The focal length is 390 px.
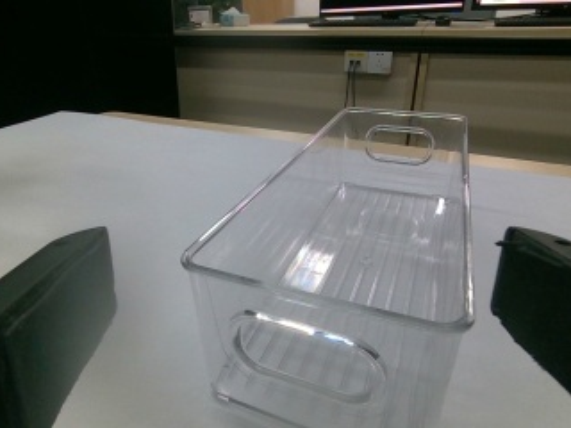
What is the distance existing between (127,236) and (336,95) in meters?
1.355

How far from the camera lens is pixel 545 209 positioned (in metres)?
0.326

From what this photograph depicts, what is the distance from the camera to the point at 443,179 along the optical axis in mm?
337

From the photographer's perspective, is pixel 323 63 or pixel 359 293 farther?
pixel 323 63

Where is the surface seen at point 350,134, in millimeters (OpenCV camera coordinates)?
(57, -70, 347)

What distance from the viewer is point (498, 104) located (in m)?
1.344

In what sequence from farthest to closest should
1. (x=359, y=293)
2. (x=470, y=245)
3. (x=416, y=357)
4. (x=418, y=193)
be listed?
(x=418, y=193) > (x=359, y=293) > (x=470, y=245) > (x=416, y=357)

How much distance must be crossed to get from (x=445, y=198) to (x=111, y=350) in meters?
0.281

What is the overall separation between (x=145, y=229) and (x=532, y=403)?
26.6 centimetres

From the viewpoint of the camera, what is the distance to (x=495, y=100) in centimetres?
134.3

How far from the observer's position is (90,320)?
0.233ft

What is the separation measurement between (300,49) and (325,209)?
1.317 m

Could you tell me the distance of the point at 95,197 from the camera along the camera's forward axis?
355 mm

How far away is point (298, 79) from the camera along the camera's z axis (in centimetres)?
154.4

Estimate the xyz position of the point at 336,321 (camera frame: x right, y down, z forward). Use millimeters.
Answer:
(16, 35, 127)

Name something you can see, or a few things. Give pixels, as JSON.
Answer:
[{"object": "clear plastic bin", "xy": [354, 268]}]

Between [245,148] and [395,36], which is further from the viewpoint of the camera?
[395,36]

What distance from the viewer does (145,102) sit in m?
1.436
